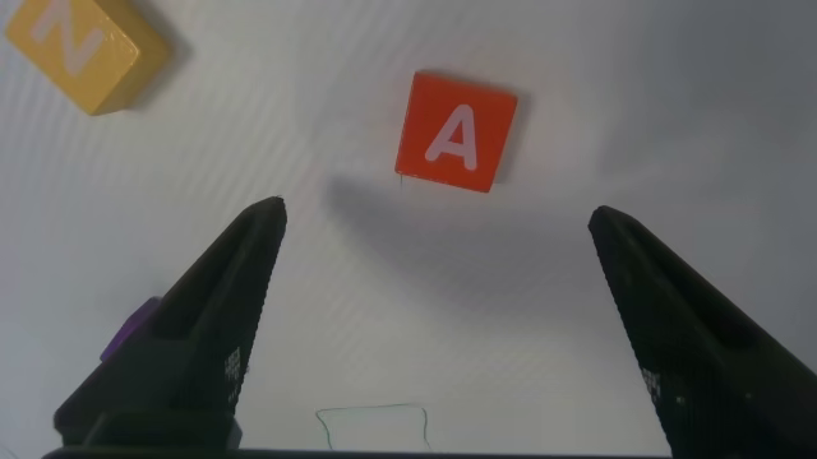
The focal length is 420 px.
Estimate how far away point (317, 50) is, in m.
0.13
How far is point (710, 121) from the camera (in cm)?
12.9
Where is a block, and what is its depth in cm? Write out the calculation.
Pixel: (457, 121)
Edges: (405, 121), (505, 143)
Size in the image = sqrt((505 - 405)**2 + (143 - 121)**2) = 102 px
Real size ~ 3.0 cm
Distance = focal length * real size / size in the image = 420 * 3.0 / 102 = 12.4 cm
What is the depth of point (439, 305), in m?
0.16
